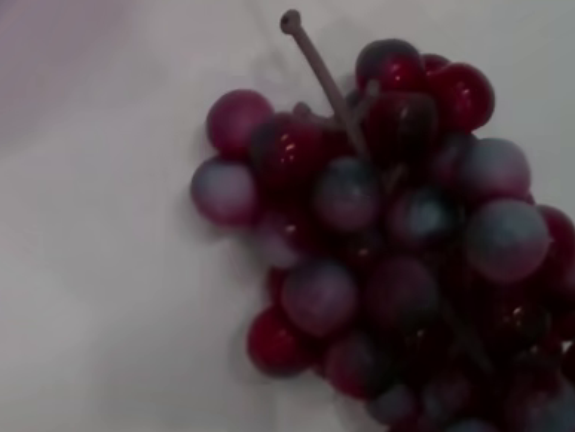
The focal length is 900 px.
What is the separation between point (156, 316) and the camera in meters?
0.24

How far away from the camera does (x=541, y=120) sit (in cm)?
26.1

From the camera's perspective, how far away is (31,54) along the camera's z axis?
240 millimetres

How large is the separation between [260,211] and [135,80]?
0.178 ft

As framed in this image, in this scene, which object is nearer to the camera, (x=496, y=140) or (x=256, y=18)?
(x=496, y=140)

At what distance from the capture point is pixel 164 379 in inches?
9.49

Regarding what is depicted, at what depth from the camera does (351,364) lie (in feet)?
0.70

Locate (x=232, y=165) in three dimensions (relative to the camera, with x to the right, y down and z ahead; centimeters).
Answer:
(-1.4, -1.2, 22.1)

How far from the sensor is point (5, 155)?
238 mm

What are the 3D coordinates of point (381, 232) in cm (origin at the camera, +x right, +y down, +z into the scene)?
(2.3, 0.4, 22.0)

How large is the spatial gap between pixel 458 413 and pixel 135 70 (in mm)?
122

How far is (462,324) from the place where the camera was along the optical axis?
0.751 feet

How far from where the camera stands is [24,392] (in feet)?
0.77

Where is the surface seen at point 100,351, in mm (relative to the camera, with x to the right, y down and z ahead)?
(-48, 35, 239)

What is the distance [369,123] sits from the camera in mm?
218

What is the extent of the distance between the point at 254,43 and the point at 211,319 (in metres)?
0.08

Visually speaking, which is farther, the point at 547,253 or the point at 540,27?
the point at 540,27

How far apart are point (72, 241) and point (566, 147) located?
14.3 cm

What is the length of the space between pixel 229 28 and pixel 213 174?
5.1 cm

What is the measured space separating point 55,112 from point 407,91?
93 mm

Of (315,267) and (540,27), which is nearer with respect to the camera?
(315,267)
